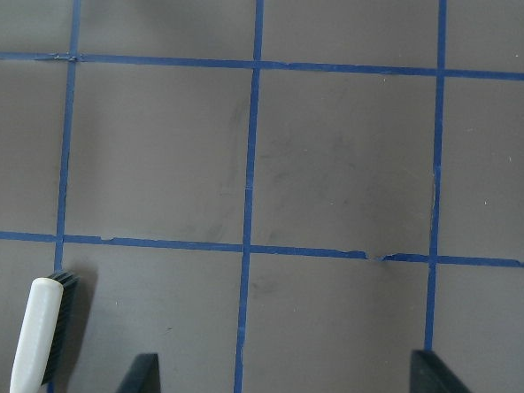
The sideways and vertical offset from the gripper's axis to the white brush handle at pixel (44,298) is 10.0 inches to the left and 2.8 inches down.
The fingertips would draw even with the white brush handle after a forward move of 12.2 inches.
